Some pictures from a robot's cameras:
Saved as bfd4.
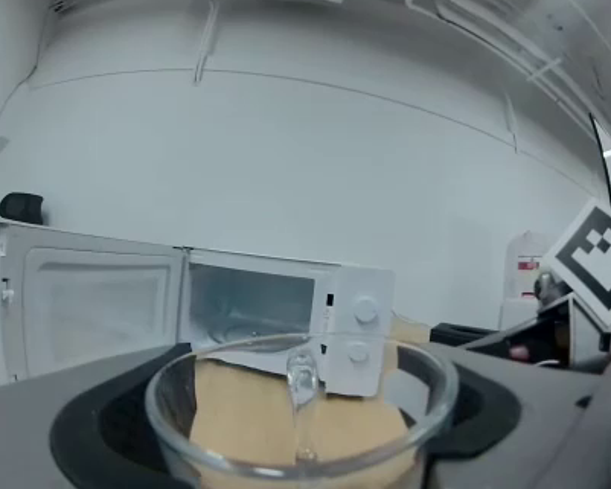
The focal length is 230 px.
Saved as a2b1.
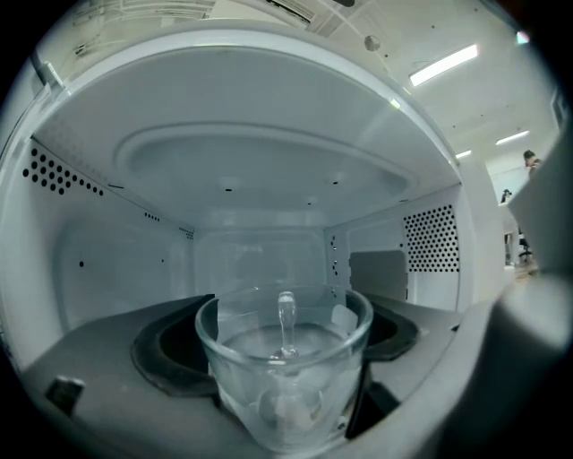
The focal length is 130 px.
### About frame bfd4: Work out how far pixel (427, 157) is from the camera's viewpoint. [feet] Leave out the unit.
4.7

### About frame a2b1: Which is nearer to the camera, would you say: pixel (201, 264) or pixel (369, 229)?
pixel (369, 229)

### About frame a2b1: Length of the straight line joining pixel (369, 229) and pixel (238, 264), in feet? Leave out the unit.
0.8

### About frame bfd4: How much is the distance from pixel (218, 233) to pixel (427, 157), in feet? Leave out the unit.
4.8

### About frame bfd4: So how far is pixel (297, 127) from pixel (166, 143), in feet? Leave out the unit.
2.6

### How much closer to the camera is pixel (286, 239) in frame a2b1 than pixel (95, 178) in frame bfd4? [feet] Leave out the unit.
2.6

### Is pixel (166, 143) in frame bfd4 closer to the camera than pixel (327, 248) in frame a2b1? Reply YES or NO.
NO

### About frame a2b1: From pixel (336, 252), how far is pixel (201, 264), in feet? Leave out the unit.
0.9

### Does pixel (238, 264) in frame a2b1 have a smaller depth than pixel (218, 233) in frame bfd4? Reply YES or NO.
YES

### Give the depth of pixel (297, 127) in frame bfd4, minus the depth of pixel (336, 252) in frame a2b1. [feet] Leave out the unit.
3.4

